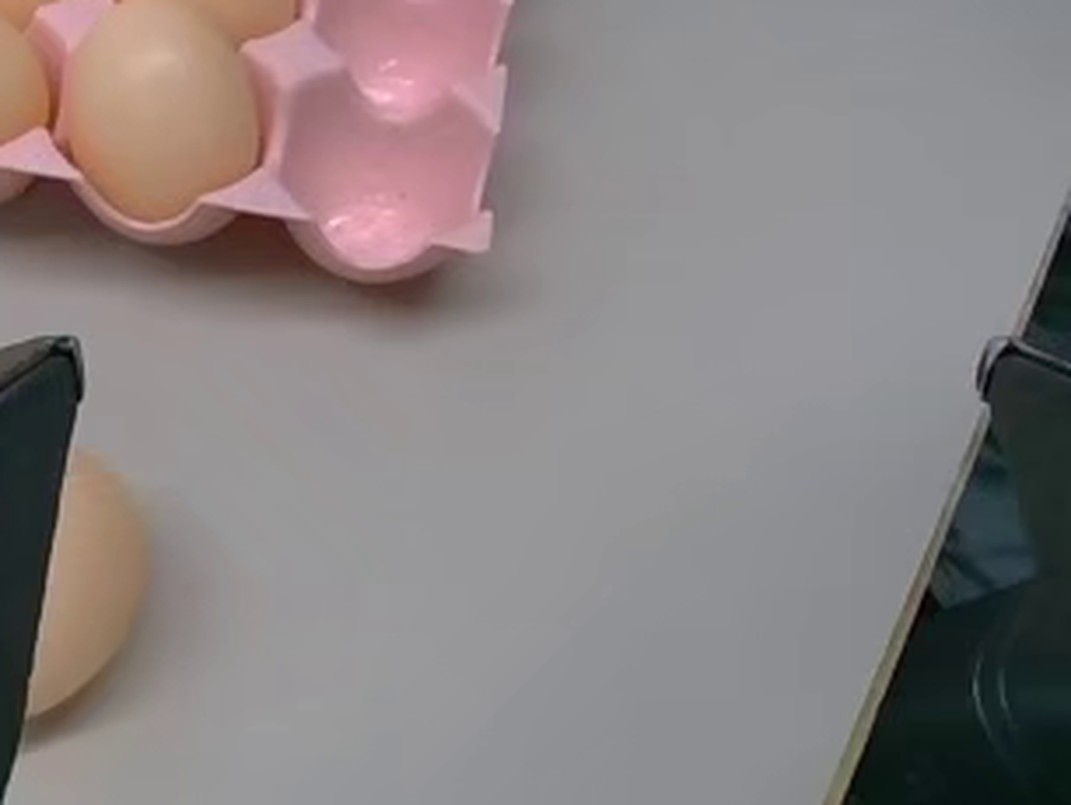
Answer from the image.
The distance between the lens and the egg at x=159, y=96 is 10 in.
